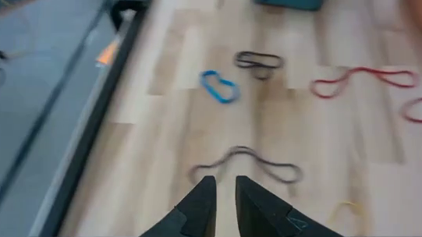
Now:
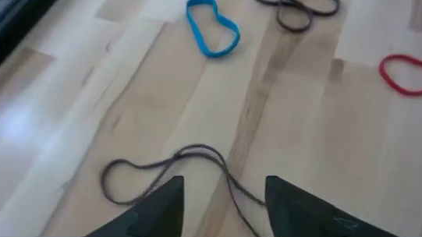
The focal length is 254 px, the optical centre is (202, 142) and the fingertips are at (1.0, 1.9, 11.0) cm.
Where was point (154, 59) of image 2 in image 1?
[193, 111]
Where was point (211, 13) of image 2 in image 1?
[216, 79]
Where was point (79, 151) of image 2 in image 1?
[172, 169]
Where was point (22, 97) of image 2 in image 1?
[120, 151]
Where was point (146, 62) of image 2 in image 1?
[190, 114]
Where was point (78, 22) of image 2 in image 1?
[137, 100]
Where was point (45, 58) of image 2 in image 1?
[126, 126]
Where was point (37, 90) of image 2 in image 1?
[128, 145]
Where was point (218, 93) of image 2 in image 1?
[236, 120]
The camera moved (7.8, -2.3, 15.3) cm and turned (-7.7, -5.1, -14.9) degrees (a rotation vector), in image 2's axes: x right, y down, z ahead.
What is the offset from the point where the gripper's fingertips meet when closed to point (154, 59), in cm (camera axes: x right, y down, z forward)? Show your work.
In image 1: (193, 111)
Lens distortion: small
Corrected for the turn = (193, 111) rotated by (7.7, 5.1, 14.9) degrees = (228, 77)
Disparity in x = 228 - 154 = 74 px
Pixels from centre = 228 - 202 = 26 px
Depth = (focal length * move right - pixels from centre * move ahead) / disparity = (254 * 7.8 - 26 * 15.3) / 74 = (1981.2 - 397.8) / 74 = 1583.4 / 74 = 21.4 cm
Right of the camera = (x - centre x) * depth / focal length = (154 - 202) * 21.4 / 254 = -4.0 cm
Down from the camera = (y - centre y) * depth / focal length = (59 - 142) * 21.4 / 254 = -7.0 cm
From the fingertips = (right, down, depth) - fingertips = (-4.0, -7.0, 21.4) - (1.0, 1.9, 11.0) = (-5.0, -8.9, 10.4) cm
Would the fingertips close on that exact spot? no
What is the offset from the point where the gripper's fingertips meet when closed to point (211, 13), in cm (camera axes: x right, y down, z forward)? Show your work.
In image 1: (216, 79)
Lens distortion: small
Corrected for the turn = (216, 79) rotated by (7.7, 5.1, 14.9) degrees = (261, 50)
Disparity in x = 261 - 211 = 50 px
Pixels from centre = 261 - 202 = 59 px
Depth = (focal length * move right - pixels from centre * move ahead) / disparity = (254 * 7.8 - 59 * 15.3) / 50 = (1981.2 - 902.7) / 50 = 1078.5 / 50 = 21.6 cm
Right of the camera = (x - centre x) * depth / focal length = (211 - 202) * 21.6 / 254 = 0.8 cm
Down from the camera = (y - centre y) * depth / focal length = (13 - 142) * 21.6 / 254 = -11.0 cm
From the fingertips = (right, down, depth) - fingertips = (0.8, -11.0, 21.6) - (1.0, 1.9, 11.0) = (-0.2, -12.9, 10.6) cm
Would the fingertips close on that exact spot? no
